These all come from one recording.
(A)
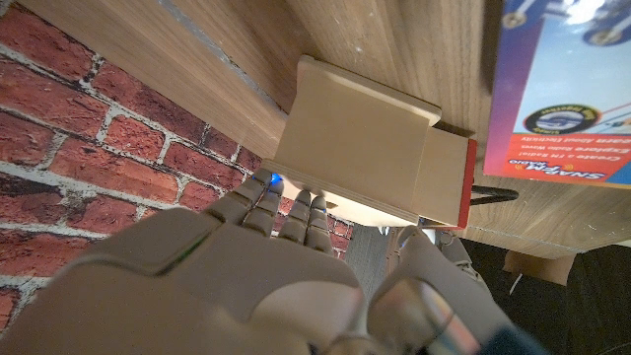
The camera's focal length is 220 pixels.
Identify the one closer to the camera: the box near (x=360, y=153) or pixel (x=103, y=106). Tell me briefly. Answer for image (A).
That would be the box near (x=360, y=153).
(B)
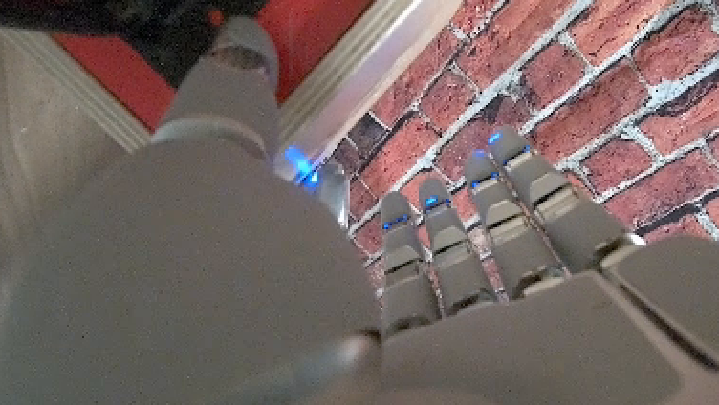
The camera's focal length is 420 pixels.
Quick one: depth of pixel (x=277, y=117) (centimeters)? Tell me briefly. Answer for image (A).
Maybe 35.4 cm.
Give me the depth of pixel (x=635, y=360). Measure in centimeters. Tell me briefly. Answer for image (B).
Close to 5.4 cm.
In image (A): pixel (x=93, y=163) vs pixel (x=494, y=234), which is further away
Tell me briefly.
Pixel (x=494, y=234) is the farther one.
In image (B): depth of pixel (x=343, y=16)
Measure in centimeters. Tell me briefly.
Close to 13.3 cm.
